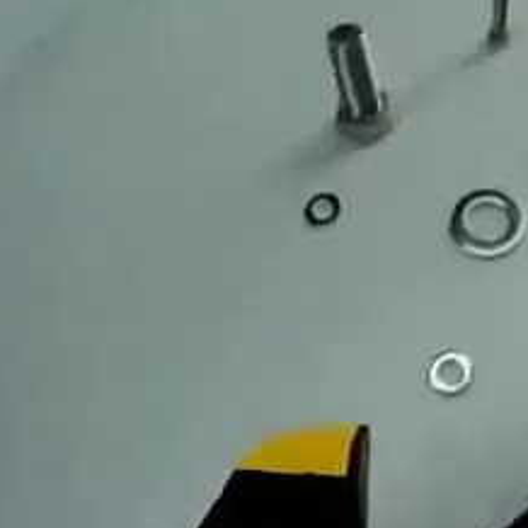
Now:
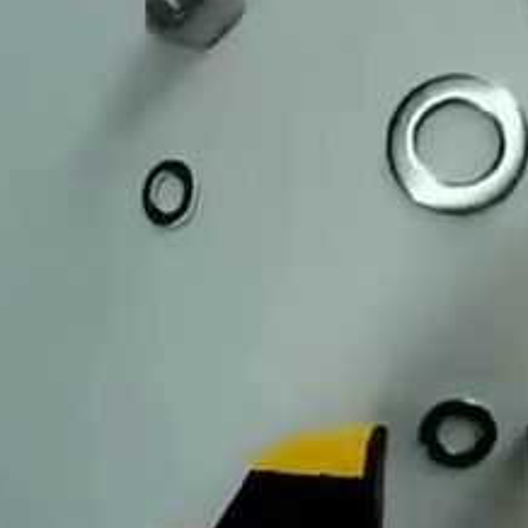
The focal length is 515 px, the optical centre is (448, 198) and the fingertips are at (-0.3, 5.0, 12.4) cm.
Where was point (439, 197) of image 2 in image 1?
[471, 247]
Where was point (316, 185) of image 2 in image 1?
[409, 227]
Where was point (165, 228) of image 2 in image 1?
[316, 227]
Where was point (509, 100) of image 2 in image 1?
[520, 208]
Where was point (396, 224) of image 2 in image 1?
[445, 255]
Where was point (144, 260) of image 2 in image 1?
[296, 244]
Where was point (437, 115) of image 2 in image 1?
[481, 207]
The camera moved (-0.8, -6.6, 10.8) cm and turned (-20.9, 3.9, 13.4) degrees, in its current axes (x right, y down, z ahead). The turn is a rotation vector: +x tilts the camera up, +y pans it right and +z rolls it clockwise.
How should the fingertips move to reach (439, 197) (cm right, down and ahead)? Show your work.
In image 1: (471, 247)
Lens distortion: small
Corrected for the turn = (471, 247) rotated by (20.9, -3.9, -13.4) degrees = (425, 54)
Shift in y = 54 - 197 = -143 px
Pixels from centre = 54 - 198 = -144 px
Depth = (focal length · move down - pixels from centre · move ahead) / shift = (515 · (-6.6) - (-144) · 10.8) / (-143) = (-3399 - (-1555.2)) / (-143) = -1843.8 / (-143) = 12.9 cm
Right of the camera = (x - centre x) · depth / focal length = (439 - 448) · 12.9 / 515 = -0.2 cm
Down from the camera = (y - centre y) · depth / focal length = (197 - 198) · 12.9 / 515 = 0.0 cm
Offset = (right, down, depth) - fingertips = (-0.2, 0.0, 12.9) - (-0.3, 5.0, 12.4) = (0.1, -5.0, 0.5) cm
Would the fingertips close on that exact spot? no
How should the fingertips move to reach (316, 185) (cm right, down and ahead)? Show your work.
In image 1: (409, 227)
Lens distortion: small
Corrected for the turn = (409, 227) rotated by (20.9, -3.9, -13.4) degrees = (356, 48)
Shift in y = 48 - 185 = -137 px
Pixels from centre = 48 - 198 = -150 px
Depth = (focal length · move down - pixels from centre · move ahead) / shift = (515 · (-6.6) - (-150) · 10.8) / (-137) = (-3399 - (-1620)) / (-137) = -1779 / (-137) = 13.0 cm
Right of the camera = (x - centre x) · depth / focal length = (316 - 448) · 13.0 / 515 = -3.3 cm
Down from the camera = (y - centre y) · depth / focal length = (185 - 198) · 13.0 / 515 = -0.3 cm
Offset = (right, down, depth) - fingertips = (-3.3, -0.3, 13.0) - (-0.3, 5.0, 12.4) = (-3.0, -5.3, 0.6) cm
Would the fingertips close on that exact spot? no
